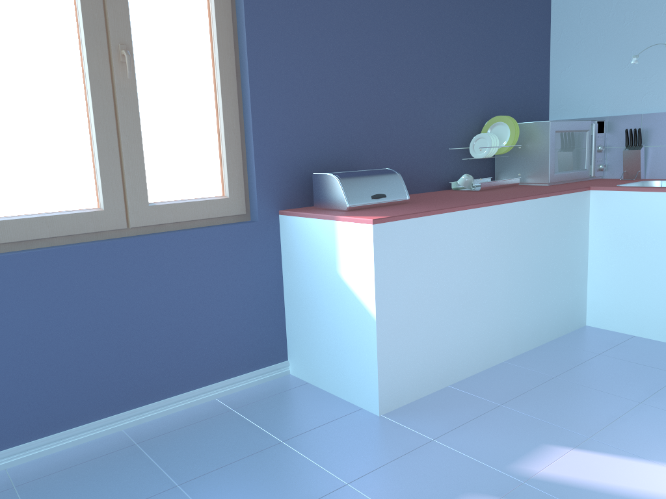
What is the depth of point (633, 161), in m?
3.272
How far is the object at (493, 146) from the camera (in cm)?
314.5
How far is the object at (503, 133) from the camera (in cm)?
321.3
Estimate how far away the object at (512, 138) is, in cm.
324.0
